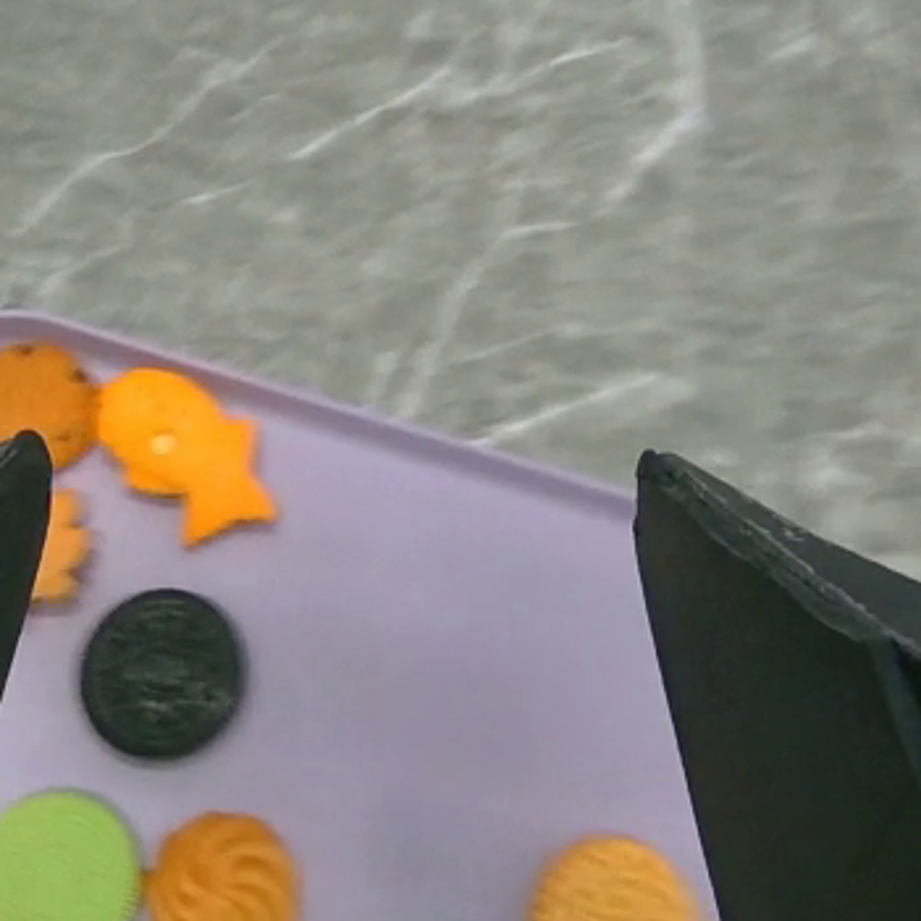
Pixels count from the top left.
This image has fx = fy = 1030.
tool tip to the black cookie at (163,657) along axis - 3.2 cm
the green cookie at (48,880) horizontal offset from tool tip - 7.7 cm to the left
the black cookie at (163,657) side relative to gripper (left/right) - Left
